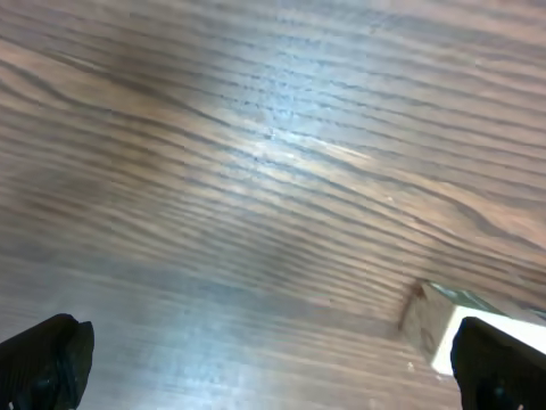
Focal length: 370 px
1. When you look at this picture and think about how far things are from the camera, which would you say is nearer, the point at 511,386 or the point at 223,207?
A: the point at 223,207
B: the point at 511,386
B
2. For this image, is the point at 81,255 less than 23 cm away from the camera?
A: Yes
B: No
A
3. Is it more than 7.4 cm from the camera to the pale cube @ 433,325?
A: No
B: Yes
B
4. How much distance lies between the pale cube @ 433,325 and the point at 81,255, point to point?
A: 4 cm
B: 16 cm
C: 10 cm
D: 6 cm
B
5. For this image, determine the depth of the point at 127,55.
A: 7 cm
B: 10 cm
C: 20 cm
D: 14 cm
D
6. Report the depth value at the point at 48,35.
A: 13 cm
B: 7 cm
A
